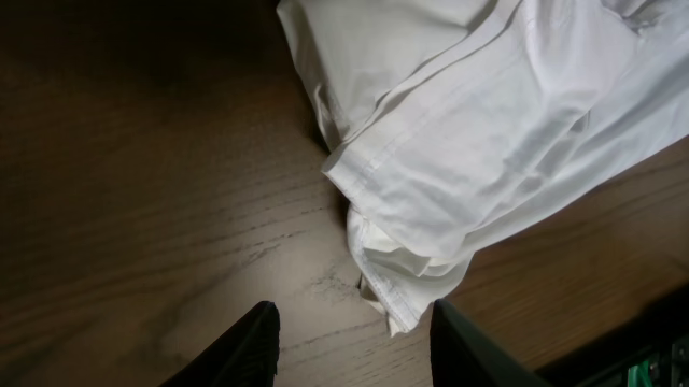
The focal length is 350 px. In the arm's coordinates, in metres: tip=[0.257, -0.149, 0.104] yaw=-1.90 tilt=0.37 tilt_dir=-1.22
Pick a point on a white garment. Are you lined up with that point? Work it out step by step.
White garment: pixel (493, 102)
Going straight down, the gripper lands at: (288, 209)
Offset right in the picture ≈ 0.110 m
Offset up in the picture ≈ 0.062 m
Picture right, in the arm's axes = (cos(yaw), sin(yaw)) = (cos(-1.90), sin(-1.90)) = (-0.323, -0.946)
Picture up, in the arm's axes = (-sin(yaw), cos(yaw)) = (0.946, -0.323)
Move = offset right × picture right + offset up × picture up = 0.110 × (-0.323, -0.946) + 0.062 × (0.946, -0.323) = (0.023, -0.124) m
Target = tip + move = (0.257, -0.149) + (0.023, -0.124) = (0.280, -0.273) m
Distance to move = √(0.023² + (-0.124)²) = 0.126 m
Lined up (within 0.02 m)? 0.126 ≥ 0.02, so no
